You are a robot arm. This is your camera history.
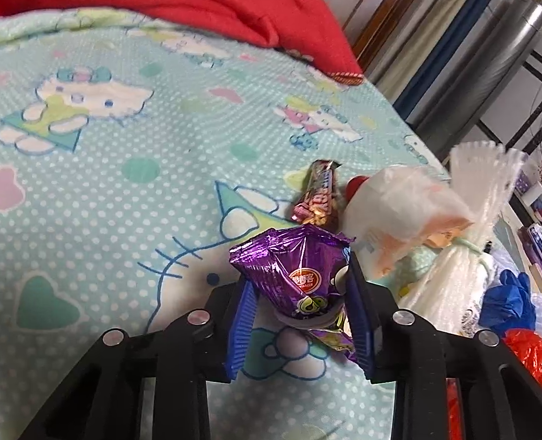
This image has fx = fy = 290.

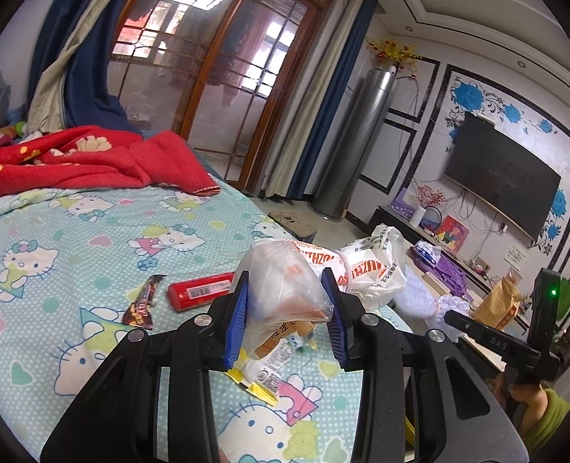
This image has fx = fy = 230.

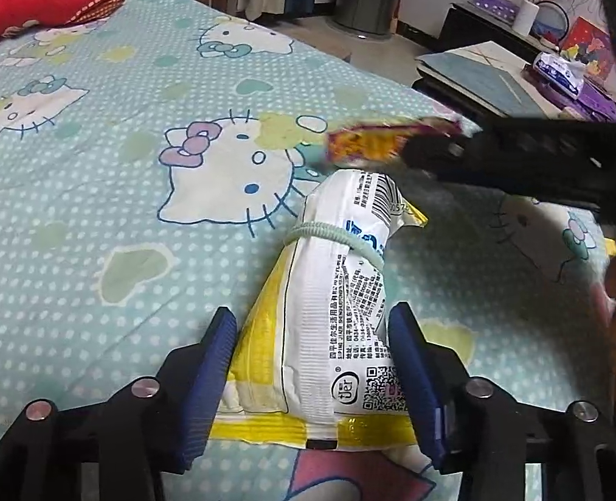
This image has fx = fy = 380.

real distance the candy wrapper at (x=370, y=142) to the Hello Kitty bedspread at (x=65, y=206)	156 mm.
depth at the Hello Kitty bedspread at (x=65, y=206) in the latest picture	147 mm.
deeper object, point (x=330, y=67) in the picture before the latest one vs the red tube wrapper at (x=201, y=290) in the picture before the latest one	Point (x=330, y=67) in the picture before the latest one.
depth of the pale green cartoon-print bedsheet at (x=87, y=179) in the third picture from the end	135 mm.
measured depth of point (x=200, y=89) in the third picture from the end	237 mm.
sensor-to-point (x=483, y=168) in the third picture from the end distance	156 mm.
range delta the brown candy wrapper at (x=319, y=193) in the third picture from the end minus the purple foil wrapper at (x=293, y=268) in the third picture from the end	84 mm.
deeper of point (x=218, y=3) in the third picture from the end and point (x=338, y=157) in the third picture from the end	Point (x=218, y=3) in the third picture from the end.
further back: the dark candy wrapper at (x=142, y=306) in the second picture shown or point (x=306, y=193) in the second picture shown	Point (x=306, y=193) in the second picture shown.
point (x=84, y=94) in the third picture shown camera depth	207 mm.
